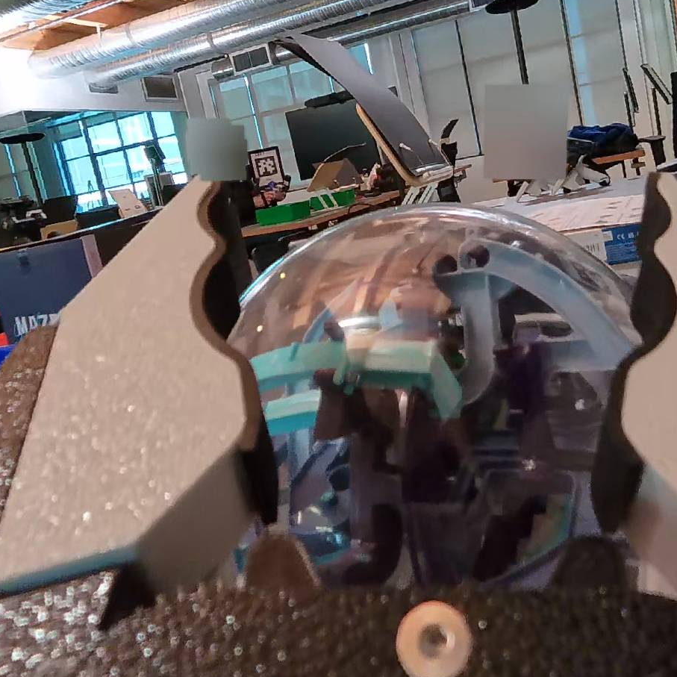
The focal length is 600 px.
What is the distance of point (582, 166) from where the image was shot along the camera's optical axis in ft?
5.611

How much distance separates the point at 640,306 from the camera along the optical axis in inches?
3.89

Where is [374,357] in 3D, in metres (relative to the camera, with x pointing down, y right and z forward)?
(0.004, 0.011, 0.159)

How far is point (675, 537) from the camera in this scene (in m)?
0.065

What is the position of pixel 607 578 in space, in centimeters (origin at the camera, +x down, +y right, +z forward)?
(2.3, 2.7, 6.0)

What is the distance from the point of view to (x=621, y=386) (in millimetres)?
77

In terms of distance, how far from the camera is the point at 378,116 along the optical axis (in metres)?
1.315

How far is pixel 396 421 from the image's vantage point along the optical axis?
0.513ft

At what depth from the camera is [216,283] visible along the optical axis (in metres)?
0.103

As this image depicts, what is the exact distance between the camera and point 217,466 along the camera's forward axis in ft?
0.245

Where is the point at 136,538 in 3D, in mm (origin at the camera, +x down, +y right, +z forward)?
(19, -19, 70)

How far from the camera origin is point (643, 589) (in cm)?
7.7
